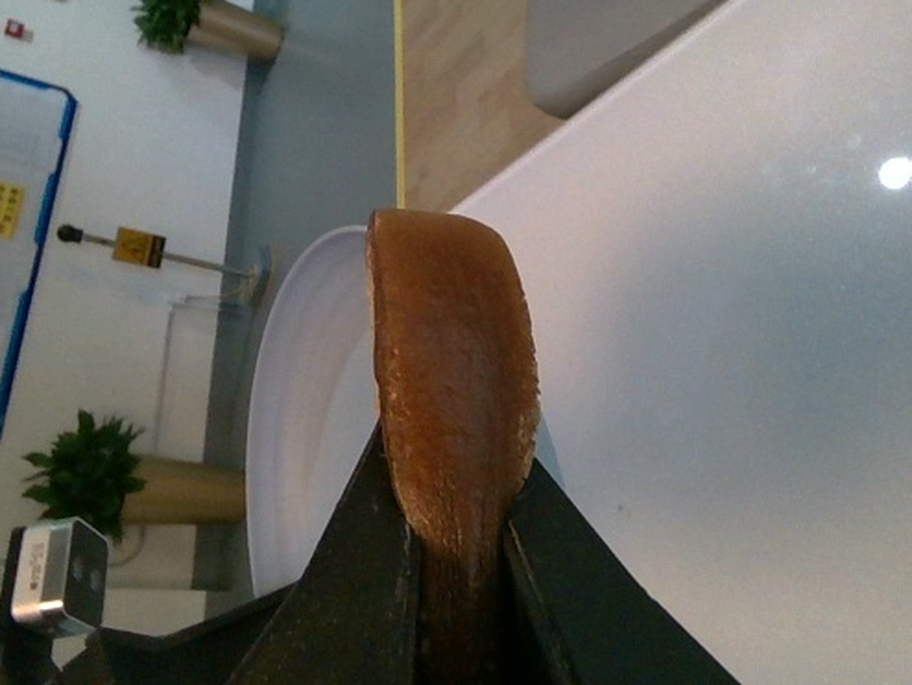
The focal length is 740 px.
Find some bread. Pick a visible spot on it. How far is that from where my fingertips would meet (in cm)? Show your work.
Where the fingertips would meet: at (438, 421), depth ~ 10.0 cm
Bread: at (456, 357), depth ~ 8.4 cm
Forward = object depth - fingertip depth = 8.4 - 10.0 = -1.6 cm
Right of the fingertips ~ 0.1 cm
Down from the fingertips ~ -1.1 cm
Total distance = sqrt(forward**2 + right**2 + down**2) = sqrt((-1.6)**2 + 0.1**2 + (-1.1)**2) = 1.9 cm
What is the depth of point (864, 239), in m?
0.429
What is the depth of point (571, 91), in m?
1.156
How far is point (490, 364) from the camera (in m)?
0.085
